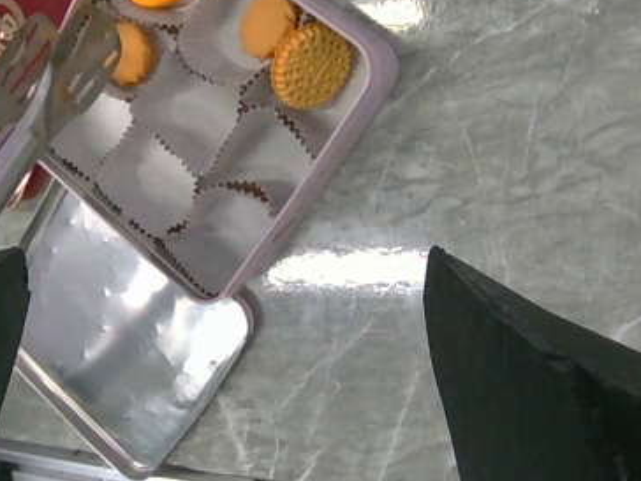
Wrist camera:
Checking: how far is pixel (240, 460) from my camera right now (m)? 0.498 m.
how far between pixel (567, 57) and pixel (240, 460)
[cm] 33.8 cm.
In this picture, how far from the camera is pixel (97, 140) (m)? 0.448 m.
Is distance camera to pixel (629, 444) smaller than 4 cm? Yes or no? No.
